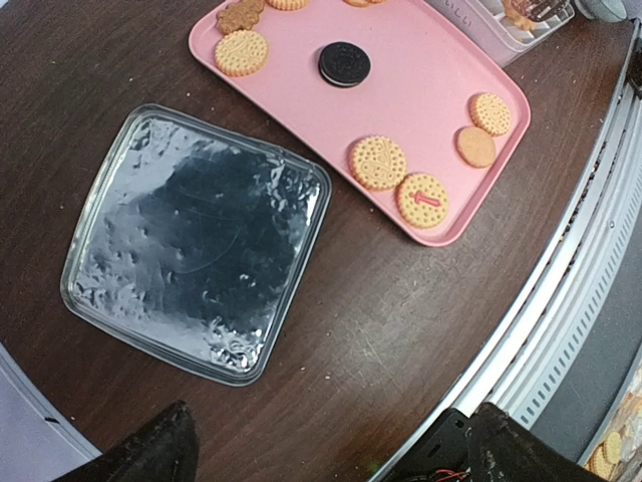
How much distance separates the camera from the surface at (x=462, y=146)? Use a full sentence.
From where the picture was taken, the surface at (x=462, y=146) is about 28.7 centimetres away.
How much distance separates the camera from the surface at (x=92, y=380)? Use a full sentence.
From where the picture was taken, the surface at (x=92, y=380) is about 22.7 centimetres away.
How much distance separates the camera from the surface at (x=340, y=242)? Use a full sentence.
From where the picture was taken, the surface at (x=340, y=242) is about 27.1 centimetres away.
